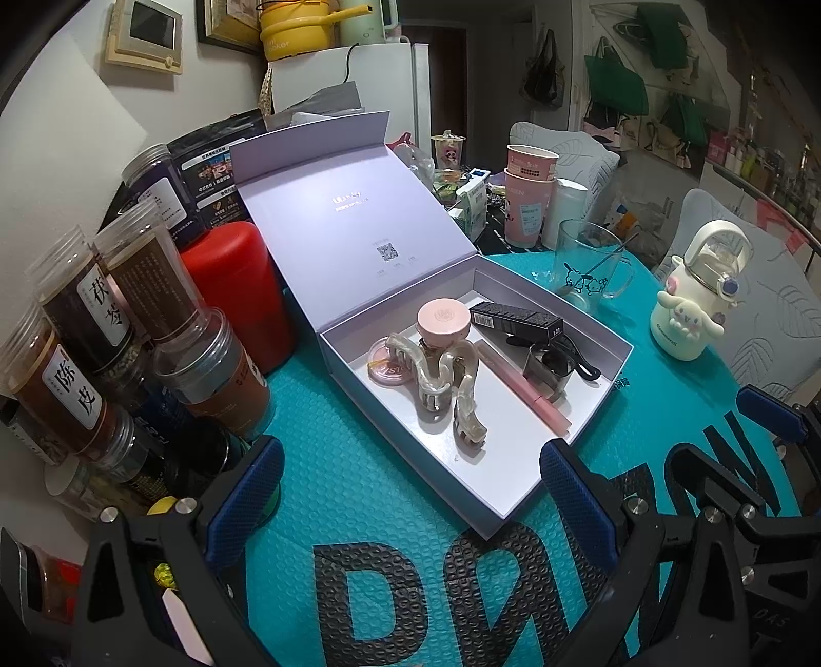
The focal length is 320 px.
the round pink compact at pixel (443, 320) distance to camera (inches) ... 11.4
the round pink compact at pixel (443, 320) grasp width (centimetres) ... 5.3
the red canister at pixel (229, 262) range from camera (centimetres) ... 24.0
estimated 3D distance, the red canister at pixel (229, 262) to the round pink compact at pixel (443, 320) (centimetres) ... 20.3
